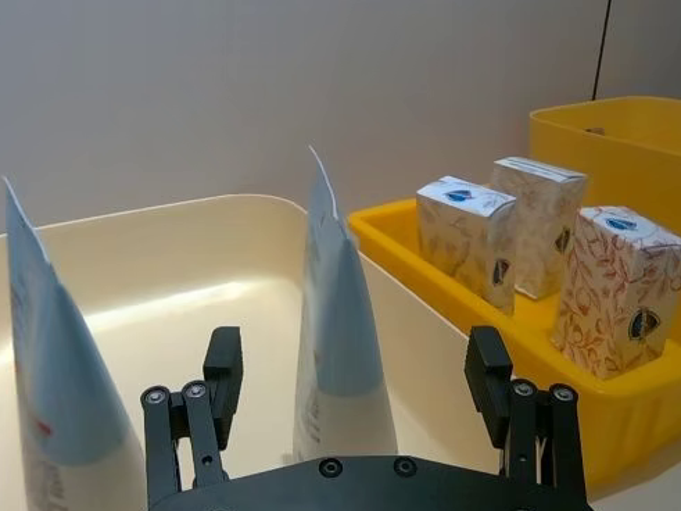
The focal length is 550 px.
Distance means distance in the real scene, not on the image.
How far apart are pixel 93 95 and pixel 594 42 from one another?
490 mm

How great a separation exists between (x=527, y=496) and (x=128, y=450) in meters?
0.115

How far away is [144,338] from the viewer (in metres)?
0.396

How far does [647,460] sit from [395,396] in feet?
0.452

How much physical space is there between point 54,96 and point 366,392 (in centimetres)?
30.3

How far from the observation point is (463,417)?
27.2cm

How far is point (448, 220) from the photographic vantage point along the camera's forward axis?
1.191 feet

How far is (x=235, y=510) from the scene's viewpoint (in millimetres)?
116

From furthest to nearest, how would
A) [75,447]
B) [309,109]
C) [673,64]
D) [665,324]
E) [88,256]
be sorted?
[673,64]
[309,109]
[88,256]
[665,324]
[75,447]

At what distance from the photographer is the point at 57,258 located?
39.0cm

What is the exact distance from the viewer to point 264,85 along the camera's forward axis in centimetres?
41.8

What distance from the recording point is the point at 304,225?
1.351ft

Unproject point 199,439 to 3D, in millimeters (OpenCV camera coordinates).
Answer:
(-38, 49, 146)

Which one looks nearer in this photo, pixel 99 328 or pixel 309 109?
pixel 99 328

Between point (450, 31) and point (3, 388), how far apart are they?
44.0 centimetres

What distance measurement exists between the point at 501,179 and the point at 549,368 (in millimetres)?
209

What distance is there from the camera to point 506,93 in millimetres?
535

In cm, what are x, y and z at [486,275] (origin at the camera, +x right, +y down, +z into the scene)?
(9.6, 1.3, 36.0)

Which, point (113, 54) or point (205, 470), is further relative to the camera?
point (113, 54)

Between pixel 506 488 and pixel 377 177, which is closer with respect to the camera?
pixel 506 488

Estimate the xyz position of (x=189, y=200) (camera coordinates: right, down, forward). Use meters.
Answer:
(-0.119, -0.043, 0.427)

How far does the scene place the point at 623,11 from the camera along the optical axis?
22.28 inches

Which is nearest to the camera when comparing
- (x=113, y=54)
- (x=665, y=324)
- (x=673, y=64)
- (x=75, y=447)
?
(x=75, y=447)
